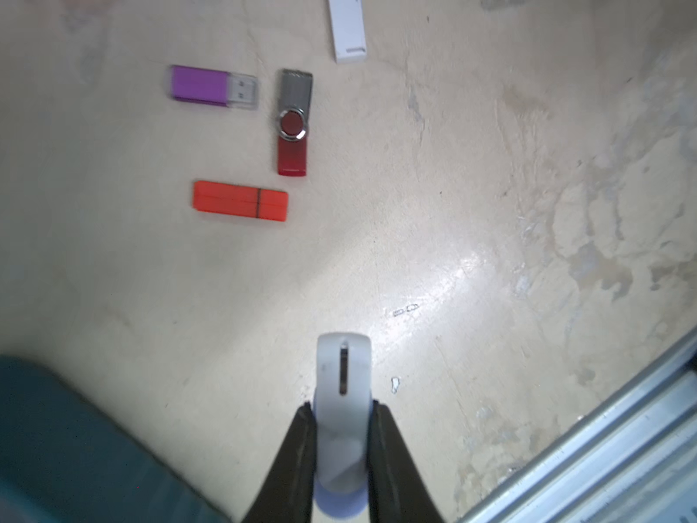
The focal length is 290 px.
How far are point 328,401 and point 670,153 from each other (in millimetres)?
254

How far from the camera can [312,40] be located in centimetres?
15.9

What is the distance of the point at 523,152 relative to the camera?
0.178 meters

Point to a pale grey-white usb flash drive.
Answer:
(344, 362)

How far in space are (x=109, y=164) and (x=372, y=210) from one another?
15.1cm

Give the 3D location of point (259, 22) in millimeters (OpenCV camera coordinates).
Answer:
(-48, -121, 156)

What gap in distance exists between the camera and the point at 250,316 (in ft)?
0.595

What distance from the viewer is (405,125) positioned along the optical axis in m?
0.170

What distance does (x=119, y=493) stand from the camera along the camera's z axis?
0.159 meters

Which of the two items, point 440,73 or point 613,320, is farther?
point 613,320

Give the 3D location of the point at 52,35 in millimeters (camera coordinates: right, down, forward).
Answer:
(-157, -113, 151)

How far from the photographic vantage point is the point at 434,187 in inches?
6.98

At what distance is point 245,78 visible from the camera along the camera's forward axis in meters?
0.159

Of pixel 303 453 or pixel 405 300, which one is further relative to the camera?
pixel 405 300

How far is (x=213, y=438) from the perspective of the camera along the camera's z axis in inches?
7.55

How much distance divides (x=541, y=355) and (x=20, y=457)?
294 millimetres

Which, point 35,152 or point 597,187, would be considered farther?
point 597,187

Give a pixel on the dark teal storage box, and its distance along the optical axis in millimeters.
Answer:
(30, 443), 147 millimeters

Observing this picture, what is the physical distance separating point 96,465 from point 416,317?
0.196 metres
